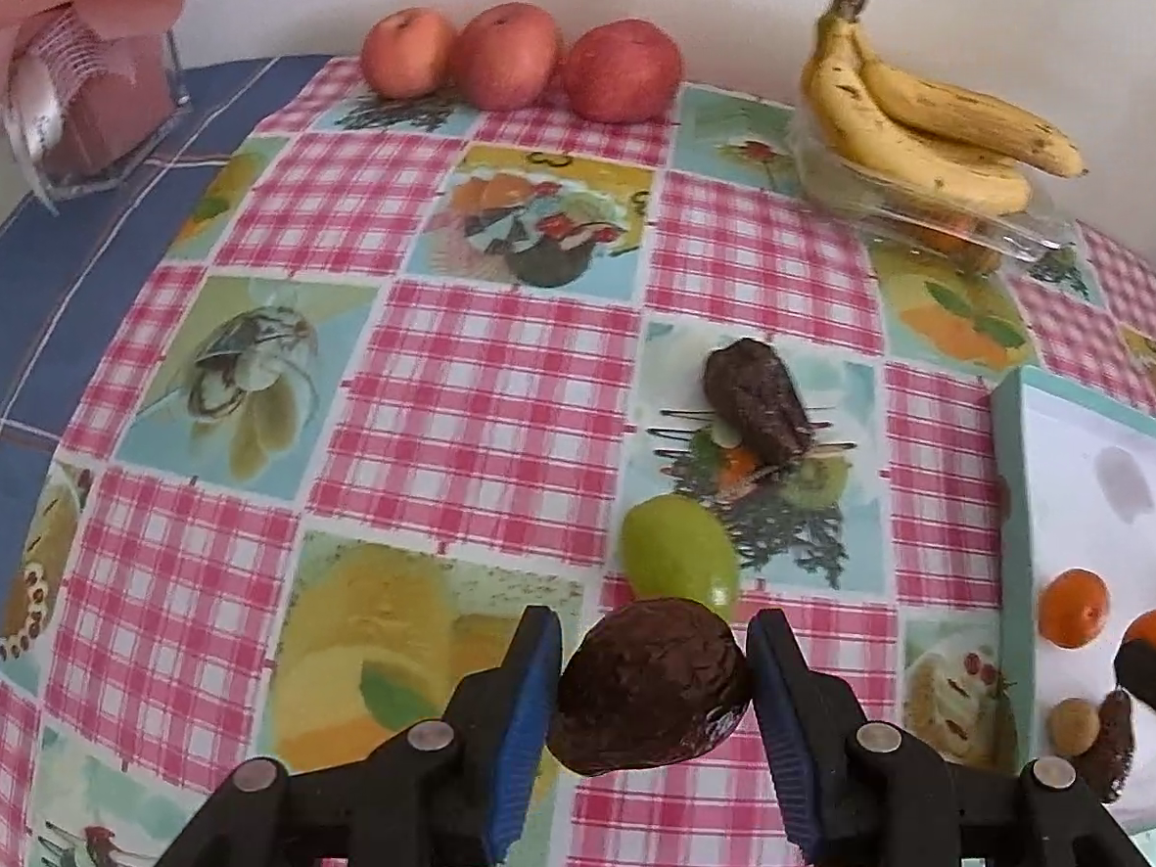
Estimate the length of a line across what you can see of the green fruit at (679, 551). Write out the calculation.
Real span ~ 4.1 cm
Edge pixels: (621, 536), (738, 567)
Span in the image = sqrt((738 - 621)**2 + (567 - 536)**2) = 121 px
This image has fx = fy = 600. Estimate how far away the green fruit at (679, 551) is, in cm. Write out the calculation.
Distance from the camera = focal length * real span / span in the image = 600 * 4.1 / 121 = 20.3 cm
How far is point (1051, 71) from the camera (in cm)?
31.3
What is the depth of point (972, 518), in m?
0.256
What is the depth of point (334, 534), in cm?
20.9
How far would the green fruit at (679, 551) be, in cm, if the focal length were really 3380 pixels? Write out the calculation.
Distance from the camera = focal length * real span / span in the image = 3380 * 4.1 / 121 = 114.5 cm
